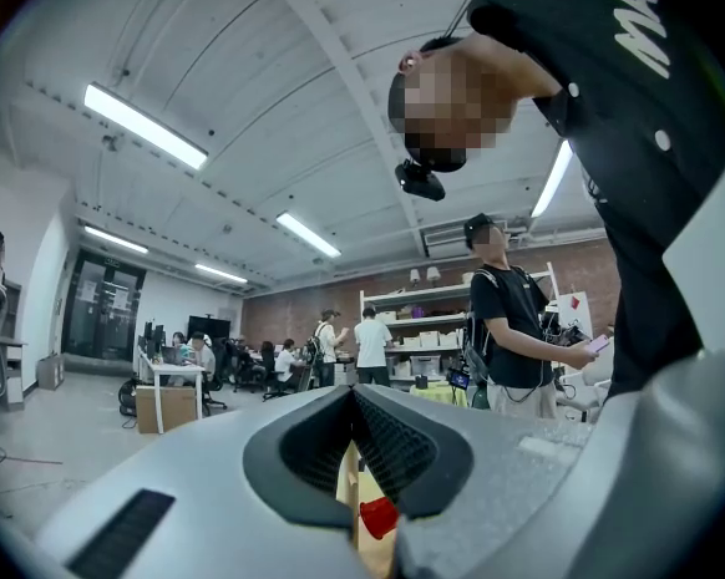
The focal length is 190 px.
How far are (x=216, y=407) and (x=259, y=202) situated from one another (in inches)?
129.65

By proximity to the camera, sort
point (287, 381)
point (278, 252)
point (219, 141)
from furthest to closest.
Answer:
point (278, 252)
point (287, 381)
point (219, 141)

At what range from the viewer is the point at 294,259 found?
13.136ft

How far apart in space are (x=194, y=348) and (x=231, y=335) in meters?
3.20

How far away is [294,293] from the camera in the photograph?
16.066ft

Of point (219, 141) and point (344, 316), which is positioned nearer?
point (219, 141)

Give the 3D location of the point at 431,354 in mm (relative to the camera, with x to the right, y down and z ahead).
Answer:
(1147, 1069, 2953)

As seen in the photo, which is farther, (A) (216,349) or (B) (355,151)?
(A) (216,349)

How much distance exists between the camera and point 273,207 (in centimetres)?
236.2

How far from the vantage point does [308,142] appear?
1.51 meters

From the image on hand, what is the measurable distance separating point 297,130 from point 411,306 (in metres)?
2.81

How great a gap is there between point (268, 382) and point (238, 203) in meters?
3.19

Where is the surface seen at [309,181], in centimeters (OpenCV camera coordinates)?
(-61.2, -128.3, 199.6)

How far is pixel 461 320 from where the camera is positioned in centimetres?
306.4

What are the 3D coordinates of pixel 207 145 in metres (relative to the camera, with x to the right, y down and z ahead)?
(-1.535, -1.467, 1.266)

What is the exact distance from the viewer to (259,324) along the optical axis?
5146 mm

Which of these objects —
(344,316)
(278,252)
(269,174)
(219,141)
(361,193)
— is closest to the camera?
(219,141)

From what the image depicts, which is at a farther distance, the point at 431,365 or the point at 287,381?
the point at 287,381

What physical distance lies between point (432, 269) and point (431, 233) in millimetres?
583

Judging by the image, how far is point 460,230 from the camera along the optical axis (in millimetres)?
2743

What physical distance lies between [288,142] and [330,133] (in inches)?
16.63

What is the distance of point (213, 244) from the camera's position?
306.8 cm

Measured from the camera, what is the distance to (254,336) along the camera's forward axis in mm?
5132
